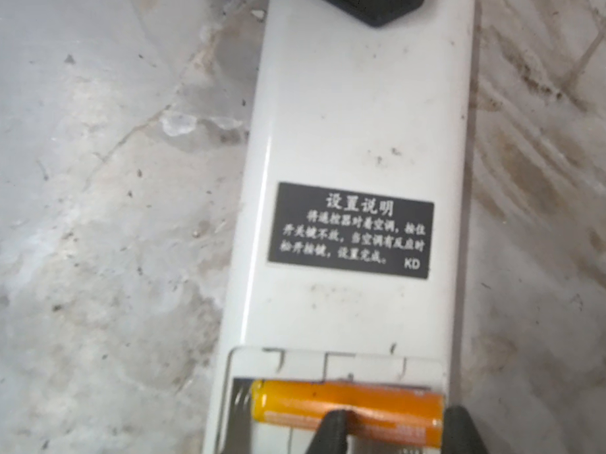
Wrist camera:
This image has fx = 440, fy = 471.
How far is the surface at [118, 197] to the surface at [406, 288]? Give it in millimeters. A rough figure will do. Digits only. 74
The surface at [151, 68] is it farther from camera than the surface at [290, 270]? Yes
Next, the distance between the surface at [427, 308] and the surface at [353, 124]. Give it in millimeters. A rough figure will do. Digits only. 44
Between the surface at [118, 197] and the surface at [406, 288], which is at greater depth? surface at [118, 197]
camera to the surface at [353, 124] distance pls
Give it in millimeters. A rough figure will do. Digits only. 104
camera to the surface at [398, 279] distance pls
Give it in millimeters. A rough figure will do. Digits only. 101
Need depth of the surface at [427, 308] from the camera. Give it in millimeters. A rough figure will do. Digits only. 100
